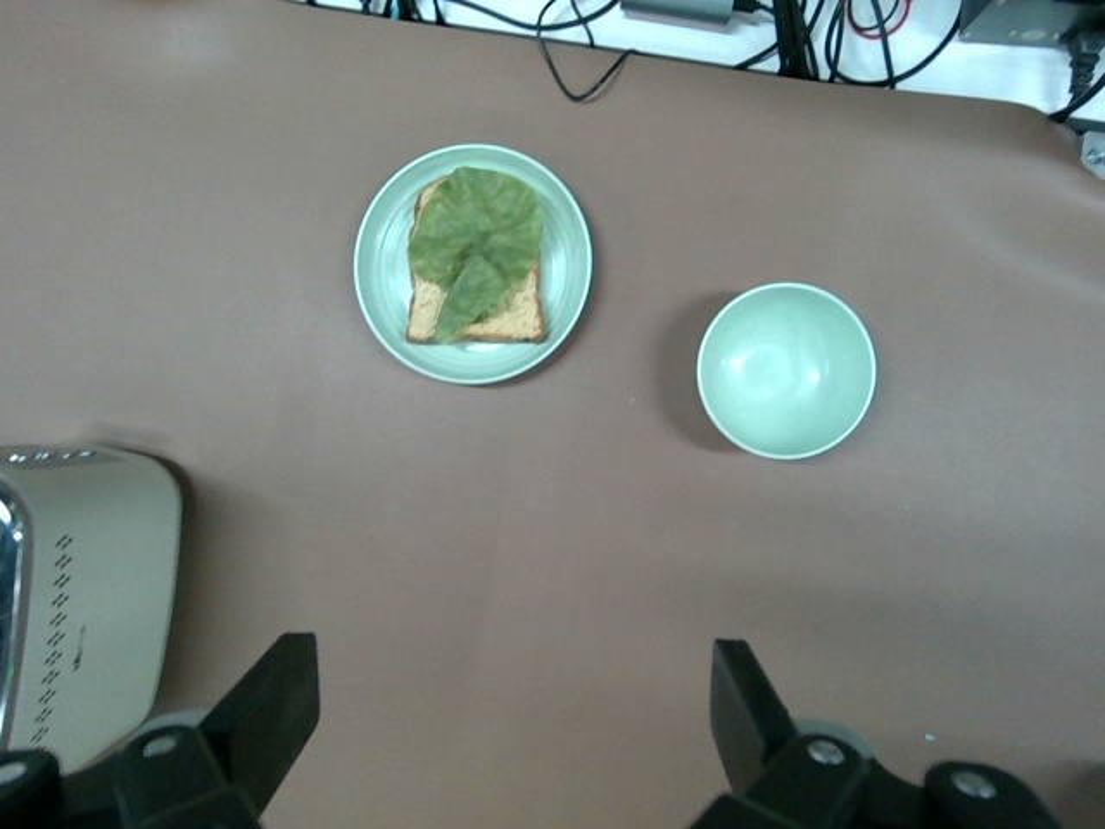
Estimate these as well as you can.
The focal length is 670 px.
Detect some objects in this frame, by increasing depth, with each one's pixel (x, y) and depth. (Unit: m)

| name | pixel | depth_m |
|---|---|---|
| white toaster | [90, 534] | 0.474 |
| green lettuce leaf | [479, 235] | 0.550 |
| bread slice | [520, 318] | 0.554 |
| light green bowl | [786, 370] | 0.554 |
| light green plate | [380, 258] | 0.571 |

